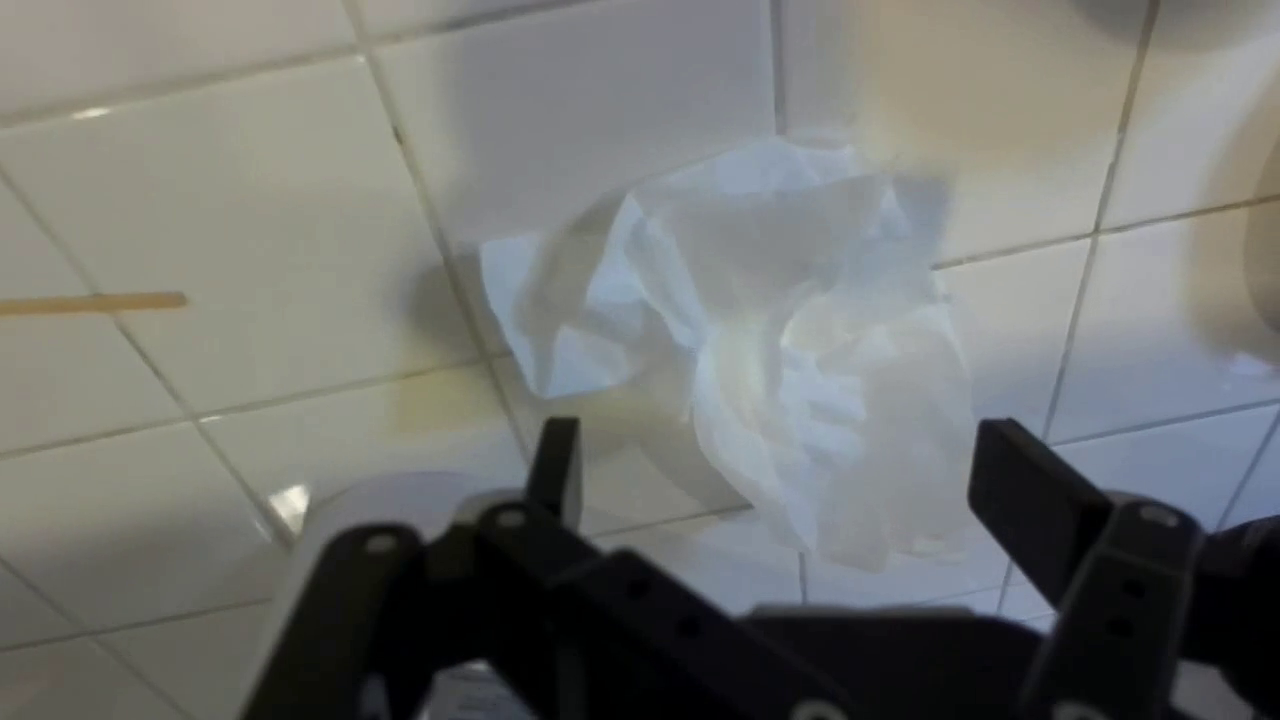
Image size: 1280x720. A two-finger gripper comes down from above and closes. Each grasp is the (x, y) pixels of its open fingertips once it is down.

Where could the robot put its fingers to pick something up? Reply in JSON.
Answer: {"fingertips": [[653, 431], [740, 312]]}

